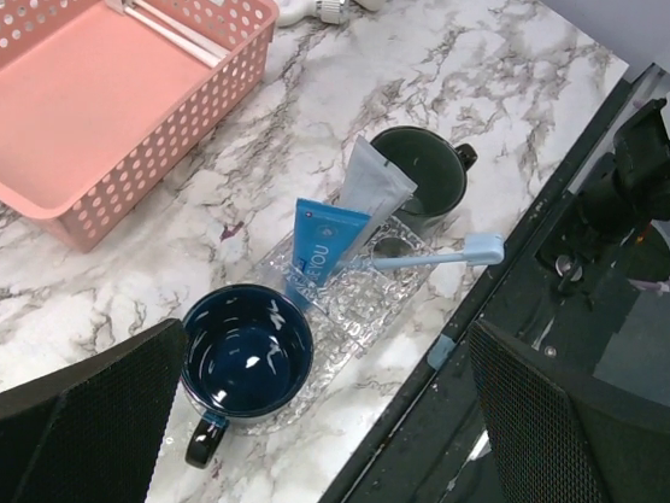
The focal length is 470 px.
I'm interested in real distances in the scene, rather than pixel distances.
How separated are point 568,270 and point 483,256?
0.21m

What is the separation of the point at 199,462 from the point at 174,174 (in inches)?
10.71

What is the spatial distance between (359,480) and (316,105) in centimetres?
37.8

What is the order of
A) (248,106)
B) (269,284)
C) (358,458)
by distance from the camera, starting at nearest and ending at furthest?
(358,458) < (269,284) < (248,106)

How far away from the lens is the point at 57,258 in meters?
0.40

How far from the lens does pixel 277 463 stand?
1.190ft

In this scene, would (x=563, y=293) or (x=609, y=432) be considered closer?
(x=609, y=432)

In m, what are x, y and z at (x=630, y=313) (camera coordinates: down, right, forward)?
(0.065, 0.313, 0.486)

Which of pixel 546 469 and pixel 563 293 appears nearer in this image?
pixel 546 469

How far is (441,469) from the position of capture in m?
0.38

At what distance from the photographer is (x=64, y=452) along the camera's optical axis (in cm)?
8.7

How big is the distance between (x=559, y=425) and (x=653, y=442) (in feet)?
0.09

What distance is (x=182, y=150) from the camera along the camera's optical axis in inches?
17.68

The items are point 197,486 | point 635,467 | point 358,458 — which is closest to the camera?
point 635,467

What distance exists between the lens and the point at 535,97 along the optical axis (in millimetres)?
603

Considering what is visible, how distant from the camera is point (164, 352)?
13.4 centimetres

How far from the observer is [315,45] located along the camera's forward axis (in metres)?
0.56

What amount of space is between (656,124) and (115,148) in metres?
0.49

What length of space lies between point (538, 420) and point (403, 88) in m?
0.52

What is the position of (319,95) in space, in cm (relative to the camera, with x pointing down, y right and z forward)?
(-17.2, -1.6, 53.1)

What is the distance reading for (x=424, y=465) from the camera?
0.38 m

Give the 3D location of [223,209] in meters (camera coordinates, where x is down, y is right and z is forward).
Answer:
(-0.039, -0.104, 0.448)

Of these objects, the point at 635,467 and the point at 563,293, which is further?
the point at 563,293
